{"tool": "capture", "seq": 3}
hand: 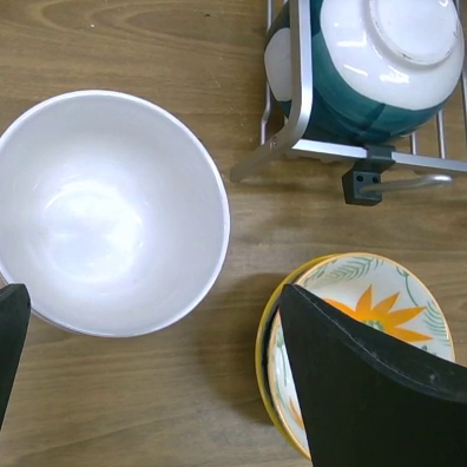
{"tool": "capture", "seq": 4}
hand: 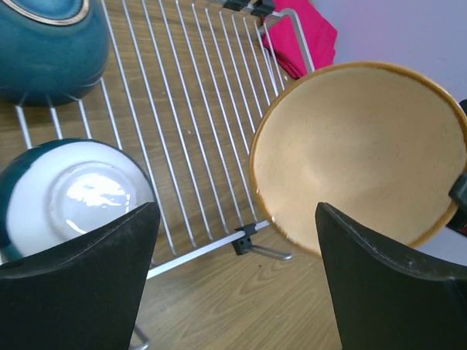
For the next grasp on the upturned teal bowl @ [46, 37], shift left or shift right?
I'd say left.
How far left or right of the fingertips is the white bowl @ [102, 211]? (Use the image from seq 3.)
It's 34 mm left.
